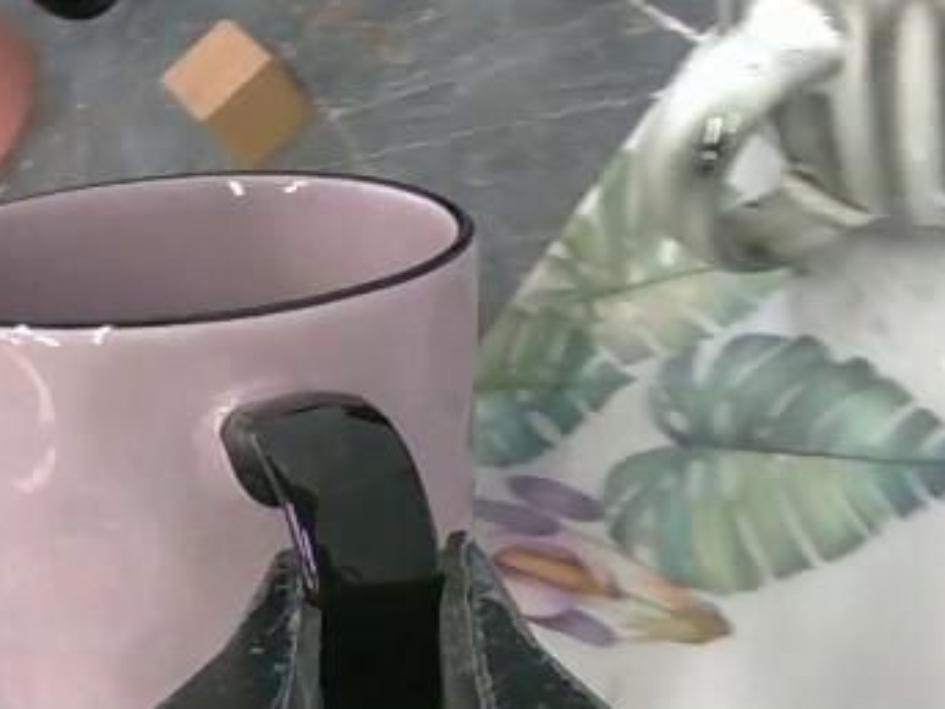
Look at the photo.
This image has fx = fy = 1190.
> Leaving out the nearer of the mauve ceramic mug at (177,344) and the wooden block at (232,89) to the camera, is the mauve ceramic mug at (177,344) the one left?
no
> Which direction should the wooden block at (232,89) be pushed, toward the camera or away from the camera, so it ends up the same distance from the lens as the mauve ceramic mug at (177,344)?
toward the camera
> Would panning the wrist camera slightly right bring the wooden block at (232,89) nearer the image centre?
no
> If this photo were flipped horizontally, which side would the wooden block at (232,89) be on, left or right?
right
